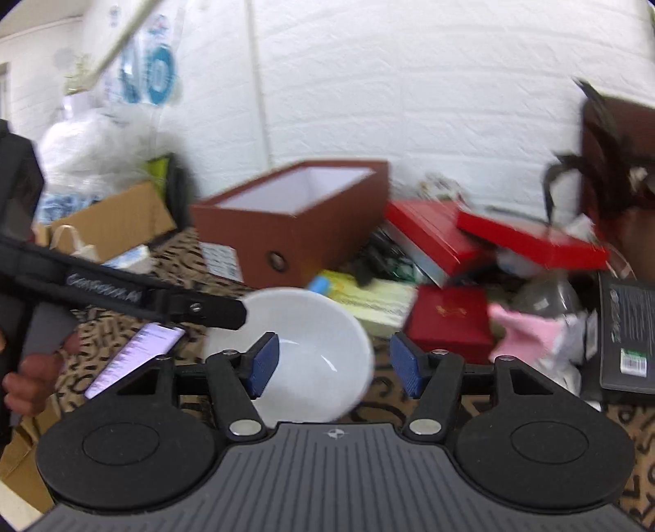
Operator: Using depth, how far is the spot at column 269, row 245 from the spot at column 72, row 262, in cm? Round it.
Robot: 25
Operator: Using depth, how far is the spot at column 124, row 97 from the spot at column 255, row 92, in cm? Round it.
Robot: 82
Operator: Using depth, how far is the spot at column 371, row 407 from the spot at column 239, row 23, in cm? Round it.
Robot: 81
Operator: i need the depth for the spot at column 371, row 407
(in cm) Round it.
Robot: 21
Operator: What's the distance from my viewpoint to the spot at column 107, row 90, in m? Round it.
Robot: 0.97
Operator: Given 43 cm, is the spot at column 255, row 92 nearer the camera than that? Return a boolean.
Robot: false
